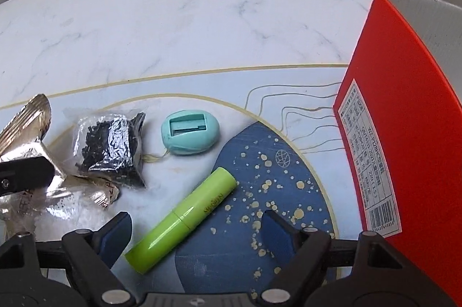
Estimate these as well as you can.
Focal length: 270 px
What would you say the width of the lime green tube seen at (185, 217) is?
0.7 inches
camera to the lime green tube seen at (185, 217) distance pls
6.0 inches
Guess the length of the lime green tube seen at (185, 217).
3.2 inches
